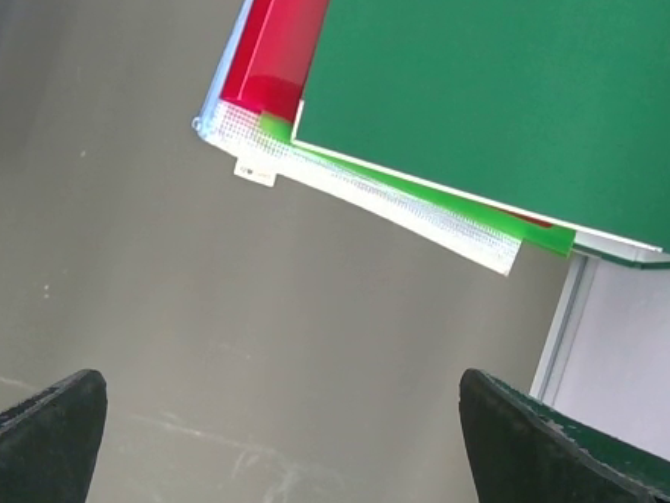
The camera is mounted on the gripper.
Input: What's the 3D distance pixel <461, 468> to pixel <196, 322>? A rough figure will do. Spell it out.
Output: nine inches
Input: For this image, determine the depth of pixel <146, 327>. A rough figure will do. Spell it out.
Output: fourteen inches
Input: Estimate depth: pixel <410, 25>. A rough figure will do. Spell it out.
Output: fifteen inches
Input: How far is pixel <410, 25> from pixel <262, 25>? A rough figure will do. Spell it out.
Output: four inches
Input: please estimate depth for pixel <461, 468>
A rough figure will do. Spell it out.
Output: seventeen inches
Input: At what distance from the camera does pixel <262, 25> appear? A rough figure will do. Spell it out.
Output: fifteen inches
